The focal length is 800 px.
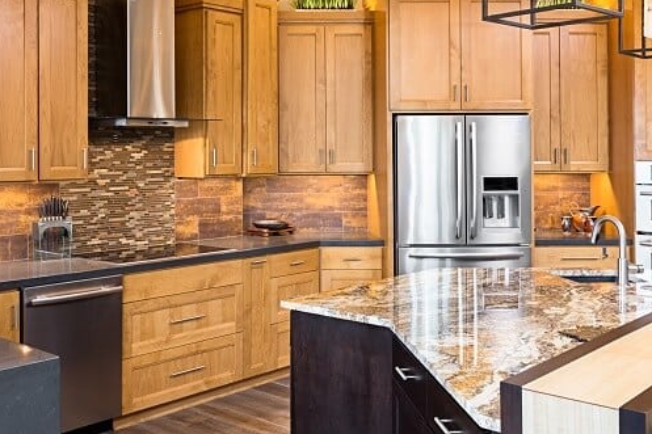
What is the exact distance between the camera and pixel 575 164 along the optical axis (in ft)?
19.6

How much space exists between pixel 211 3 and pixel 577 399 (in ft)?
13.3

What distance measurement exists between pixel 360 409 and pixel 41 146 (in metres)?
2.16

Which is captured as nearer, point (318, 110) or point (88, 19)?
point (88, 19)

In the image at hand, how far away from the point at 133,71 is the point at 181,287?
1.27 metres

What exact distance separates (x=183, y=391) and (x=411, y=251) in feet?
5.92

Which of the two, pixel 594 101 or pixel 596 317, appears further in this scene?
pixel 594 101

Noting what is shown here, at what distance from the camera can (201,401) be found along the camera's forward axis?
4697 mm

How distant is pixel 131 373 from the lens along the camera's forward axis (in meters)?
4.21

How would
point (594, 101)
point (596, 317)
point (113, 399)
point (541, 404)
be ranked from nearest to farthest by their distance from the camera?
point (541, 404), point (596, 317), point (113, 399), point (594, 101)

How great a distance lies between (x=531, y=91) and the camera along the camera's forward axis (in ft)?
18.0

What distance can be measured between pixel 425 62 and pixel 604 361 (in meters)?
3.91

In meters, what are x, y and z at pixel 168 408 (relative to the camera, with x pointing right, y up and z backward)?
(-0.88, -1.07, -4.52)

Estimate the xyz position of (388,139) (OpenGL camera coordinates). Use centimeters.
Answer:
(41, 52, -542)

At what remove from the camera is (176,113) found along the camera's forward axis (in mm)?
5069

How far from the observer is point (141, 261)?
424 cm

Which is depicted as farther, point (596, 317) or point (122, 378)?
point (122, 378)

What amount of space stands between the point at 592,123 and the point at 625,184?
1.60 feet

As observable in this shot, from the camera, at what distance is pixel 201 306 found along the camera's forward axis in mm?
4601

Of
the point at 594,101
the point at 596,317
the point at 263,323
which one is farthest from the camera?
the point at 594,101

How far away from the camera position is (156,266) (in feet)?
14.1

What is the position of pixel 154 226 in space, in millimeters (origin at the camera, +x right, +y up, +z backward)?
(-1105, -61, -5107)

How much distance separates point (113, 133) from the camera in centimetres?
482
